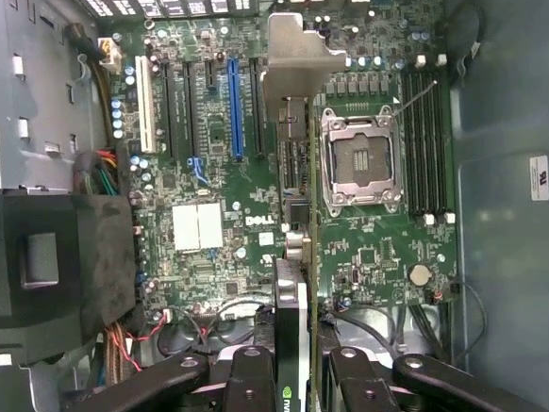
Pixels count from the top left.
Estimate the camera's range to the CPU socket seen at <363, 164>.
It's about 35.4 centimeters away.
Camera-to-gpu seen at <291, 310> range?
Looks like 13.0 centimeters.
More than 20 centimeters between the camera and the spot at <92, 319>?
yes
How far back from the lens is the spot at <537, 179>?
Its depth is about 25.1 centimeters.
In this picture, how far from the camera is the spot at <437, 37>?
35.6 centimeters.
